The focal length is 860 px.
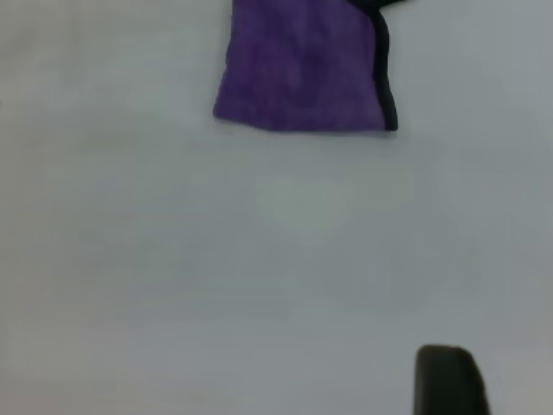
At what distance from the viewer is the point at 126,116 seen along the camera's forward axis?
1.800 ft

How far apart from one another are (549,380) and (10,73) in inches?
14.86

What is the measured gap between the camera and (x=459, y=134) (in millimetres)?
542

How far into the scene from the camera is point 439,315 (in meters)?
0.488

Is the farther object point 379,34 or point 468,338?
point 379,34

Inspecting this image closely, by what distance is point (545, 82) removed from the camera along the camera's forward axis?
1.839ft

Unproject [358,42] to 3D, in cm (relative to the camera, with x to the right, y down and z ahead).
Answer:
(5.5, -11.0, 57.3)

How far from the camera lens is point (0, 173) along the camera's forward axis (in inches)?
20.89

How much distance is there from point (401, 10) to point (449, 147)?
0.368 feet

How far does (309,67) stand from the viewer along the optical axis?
56.2 centimetres

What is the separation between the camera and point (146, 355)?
47.8 cm

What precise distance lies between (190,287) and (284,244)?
60mm

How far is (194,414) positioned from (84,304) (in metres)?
0.089

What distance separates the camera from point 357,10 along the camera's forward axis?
0.585 meters

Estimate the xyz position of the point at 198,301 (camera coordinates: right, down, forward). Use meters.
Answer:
(-0.044, 0.053, 0.492)

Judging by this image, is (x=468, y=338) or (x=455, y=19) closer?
(x=468, y=338)

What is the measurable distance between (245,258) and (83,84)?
16.3 centimetres

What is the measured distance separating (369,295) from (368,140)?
10.4 centimetres

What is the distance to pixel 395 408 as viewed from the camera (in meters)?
0.465

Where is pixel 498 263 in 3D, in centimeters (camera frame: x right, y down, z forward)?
(12.8, 3.2, 50.2)
